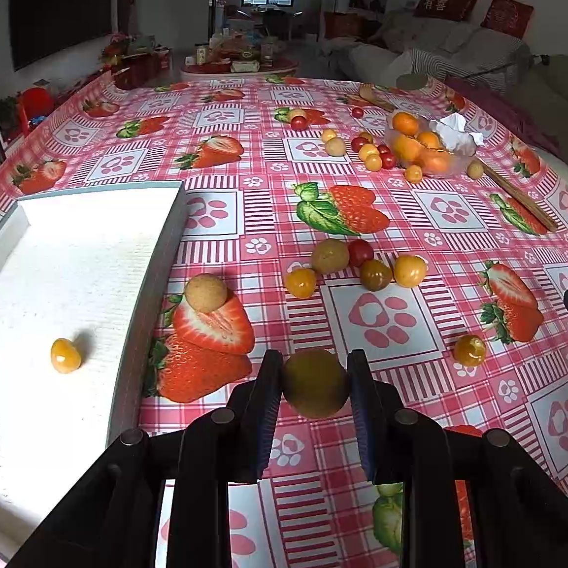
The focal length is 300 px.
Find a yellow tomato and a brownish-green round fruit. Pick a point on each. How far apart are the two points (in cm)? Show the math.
Yellow tomato: at (409, 267), depth ≈ 21.2 cm
Brownish-green round fruit: at (316, 385), depth ≈ 10.4 cm
Difference in the image plane ≈ 8.2 cm
Depth difference = 21.2 - 10.4 = 10.8 cm
Total distance = sqrt(difference in the image plane^2 + depth difference^2) = sqrt(8.2^2 + 10.8^2) = 13.6 cm
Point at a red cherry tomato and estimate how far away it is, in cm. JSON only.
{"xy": [360, 249], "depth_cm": 22.3}
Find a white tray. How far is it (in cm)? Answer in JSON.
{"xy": [78, 265], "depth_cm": 19.3}
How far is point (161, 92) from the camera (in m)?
0.490
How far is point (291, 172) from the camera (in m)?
0.310
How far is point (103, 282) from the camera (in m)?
0.187
